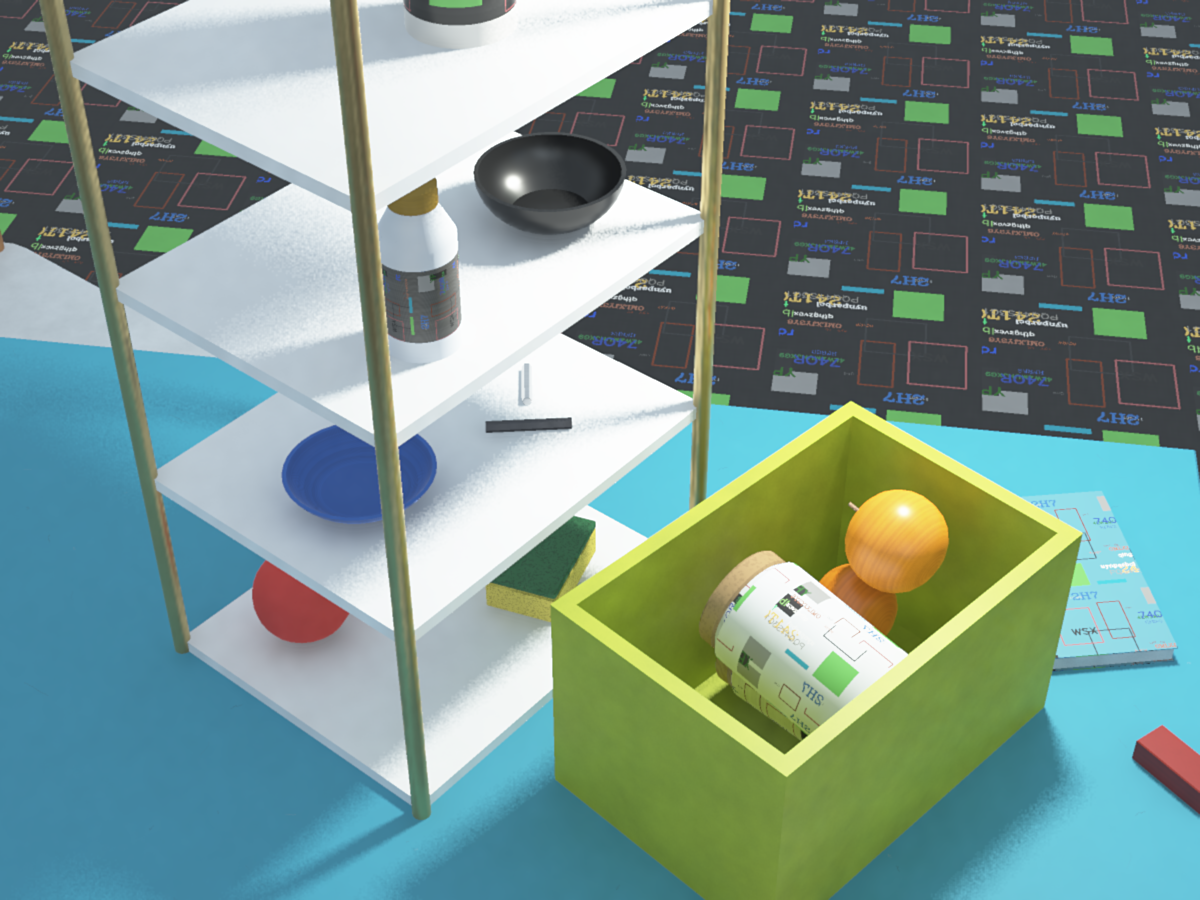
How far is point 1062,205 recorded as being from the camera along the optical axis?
10.036ft

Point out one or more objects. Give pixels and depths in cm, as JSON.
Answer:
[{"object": "sponge", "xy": [545, 571], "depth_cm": 140.0}, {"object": "bottle", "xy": [420, 277], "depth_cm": 108.3}]

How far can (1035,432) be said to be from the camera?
260.3 centimetres

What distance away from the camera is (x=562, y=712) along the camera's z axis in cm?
124.5

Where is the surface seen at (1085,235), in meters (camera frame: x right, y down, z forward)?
(0.780, -0.345, 2.990)

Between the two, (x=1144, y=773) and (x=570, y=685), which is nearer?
(x=570, y=685)

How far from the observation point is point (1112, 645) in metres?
1.378

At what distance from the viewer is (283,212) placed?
49.33 inches

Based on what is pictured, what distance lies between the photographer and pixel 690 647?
132.6 cm

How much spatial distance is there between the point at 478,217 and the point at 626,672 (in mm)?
323

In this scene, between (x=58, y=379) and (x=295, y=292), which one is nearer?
(x=295, y=292)

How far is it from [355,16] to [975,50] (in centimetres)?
276.1

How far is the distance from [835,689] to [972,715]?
12.6 centimetres

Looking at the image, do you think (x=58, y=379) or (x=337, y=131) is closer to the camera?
(x=337, y=131)

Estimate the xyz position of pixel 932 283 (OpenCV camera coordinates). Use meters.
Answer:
(0.516, -0.258, 2.886)

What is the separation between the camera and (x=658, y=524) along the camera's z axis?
1504mm

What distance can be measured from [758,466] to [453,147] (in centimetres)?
38.8

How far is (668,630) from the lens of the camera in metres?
1.292
